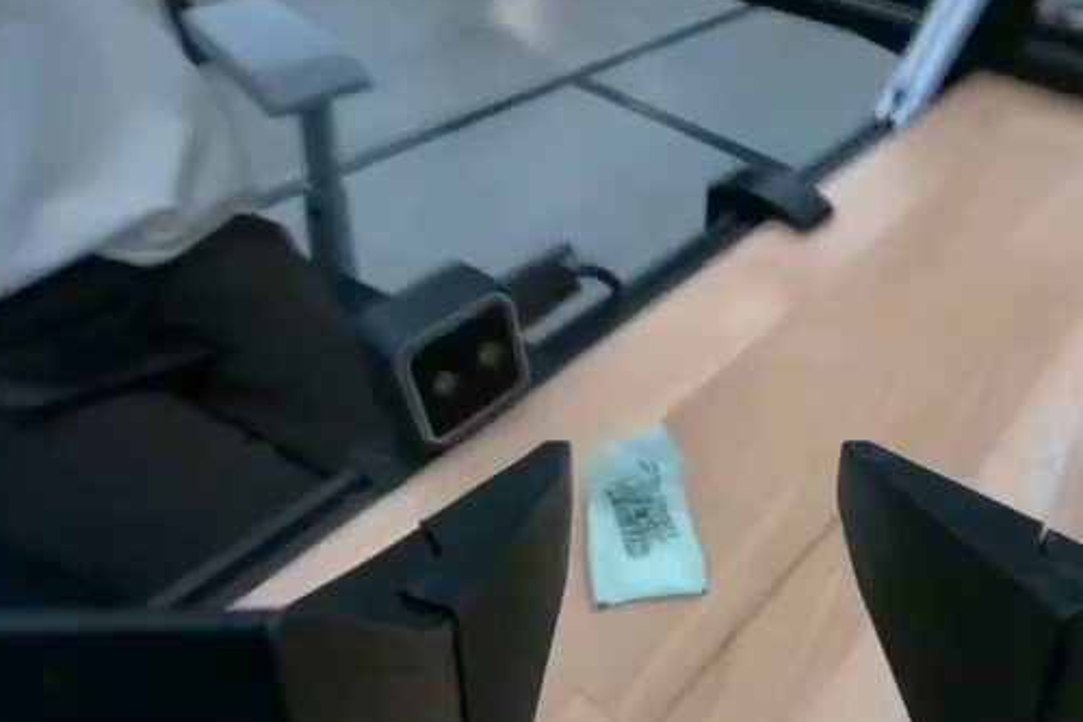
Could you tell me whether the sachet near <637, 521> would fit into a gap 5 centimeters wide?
yes
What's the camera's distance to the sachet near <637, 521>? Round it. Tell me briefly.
Estimated at 21 centimeters.
